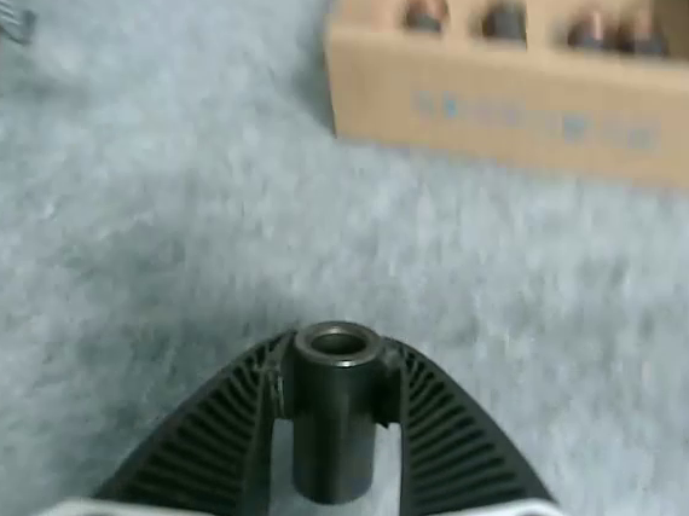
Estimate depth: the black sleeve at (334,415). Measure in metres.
0.112 metres

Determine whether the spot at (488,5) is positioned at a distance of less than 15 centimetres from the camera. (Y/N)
N

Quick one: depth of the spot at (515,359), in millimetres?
179 millimetres

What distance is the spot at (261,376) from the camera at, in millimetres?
108 millimetres

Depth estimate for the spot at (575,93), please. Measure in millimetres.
180 millimetres

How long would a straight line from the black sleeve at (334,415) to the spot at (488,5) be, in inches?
9.4 inches

